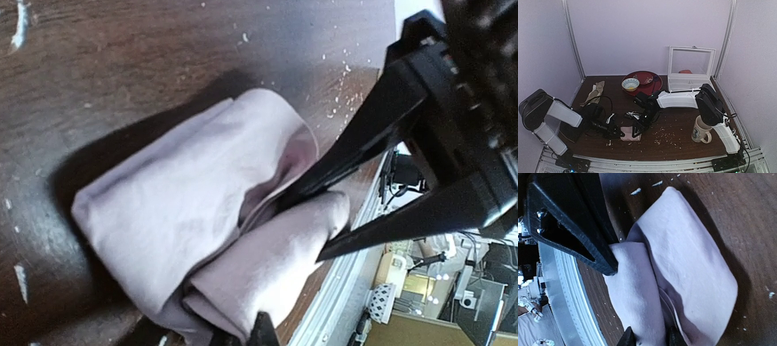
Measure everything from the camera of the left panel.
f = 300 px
Operator: Is the robot's tool lined up with the underwear seen at (181, 207), allowing 1 inch of error?
[A] No
[B] Yes
Robot: A
